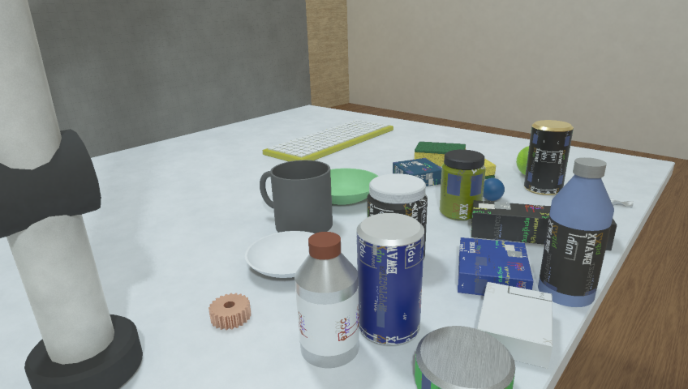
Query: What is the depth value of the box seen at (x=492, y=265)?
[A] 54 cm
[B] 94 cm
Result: [A] 54 cm
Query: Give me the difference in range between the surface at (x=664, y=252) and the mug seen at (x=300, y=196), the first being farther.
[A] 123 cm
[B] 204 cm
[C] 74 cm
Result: [A] 123 cm
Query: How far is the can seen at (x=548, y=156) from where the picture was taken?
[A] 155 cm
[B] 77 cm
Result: [B] 77 cm
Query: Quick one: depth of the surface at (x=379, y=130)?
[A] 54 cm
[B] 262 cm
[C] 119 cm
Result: [C] 119 cm
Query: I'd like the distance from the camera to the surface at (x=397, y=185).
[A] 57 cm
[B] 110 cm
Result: [A] 57 cm
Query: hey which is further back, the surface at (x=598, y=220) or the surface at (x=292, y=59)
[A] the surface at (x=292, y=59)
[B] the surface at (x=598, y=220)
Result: [A] the surface at (x=292, y=59)
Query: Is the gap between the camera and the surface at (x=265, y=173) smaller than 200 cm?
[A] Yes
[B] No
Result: [A] Yes
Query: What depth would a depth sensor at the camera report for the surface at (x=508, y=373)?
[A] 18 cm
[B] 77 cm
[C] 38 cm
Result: [C] 38 cm
